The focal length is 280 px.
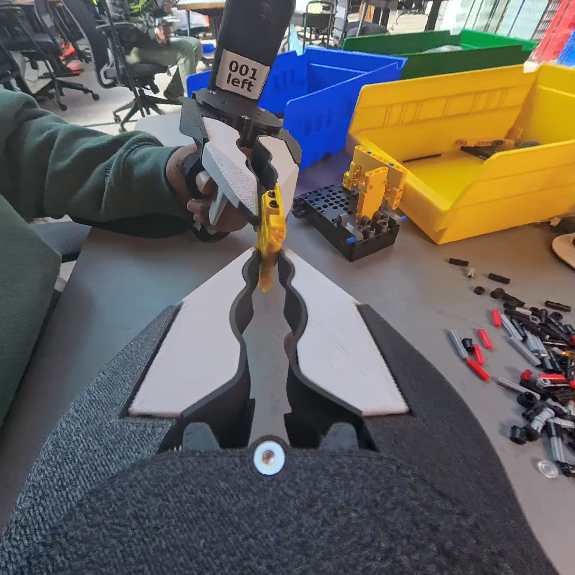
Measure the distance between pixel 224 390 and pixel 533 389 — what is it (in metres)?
0.23

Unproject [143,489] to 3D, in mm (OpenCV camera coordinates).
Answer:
(-25, 34, 47)

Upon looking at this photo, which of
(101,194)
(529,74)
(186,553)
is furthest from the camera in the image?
(529,74)

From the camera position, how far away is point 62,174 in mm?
274

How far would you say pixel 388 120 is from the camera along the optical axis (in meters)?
0.38

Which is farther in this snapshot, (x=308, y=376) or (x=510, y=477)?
(x=510, y=477)

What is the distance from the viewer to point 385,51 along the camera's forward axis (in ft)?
2.03

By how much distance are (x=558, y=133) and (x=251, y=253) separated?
515 mm

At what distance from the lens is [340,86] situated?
1.169ft

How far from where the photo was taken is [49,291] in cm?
22.4

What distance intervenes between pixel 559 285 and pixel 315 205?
0.778 ft

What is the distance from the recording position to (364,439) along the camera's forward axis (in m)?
0.06

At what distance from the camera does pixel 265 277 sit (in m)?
0.15

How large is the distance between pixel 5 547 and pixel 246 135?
0.24m

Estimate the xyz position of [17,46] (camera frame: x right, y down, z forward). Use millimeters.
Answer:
(-2583, -2296, 2415)

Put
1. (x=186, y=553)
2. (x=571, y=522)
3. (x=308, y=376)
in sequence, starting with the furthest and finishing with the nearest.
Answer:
(x=571, y=522), (x=308, y=376), (x=186, y=553)

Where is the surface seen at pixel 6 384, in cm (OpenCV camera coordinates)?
(-18.2, 6.2, 17.2)

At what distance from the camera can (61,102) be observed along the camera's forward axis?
107.36 inches

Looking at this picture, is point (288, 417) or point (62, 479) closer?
point (62, 479)

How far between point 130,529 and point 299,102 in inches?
14.84

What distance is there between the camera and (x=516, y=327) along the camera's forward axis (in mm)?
236

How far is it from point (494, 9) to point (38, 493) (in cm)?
619.7

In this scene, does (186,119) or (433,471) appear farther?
(186,119)
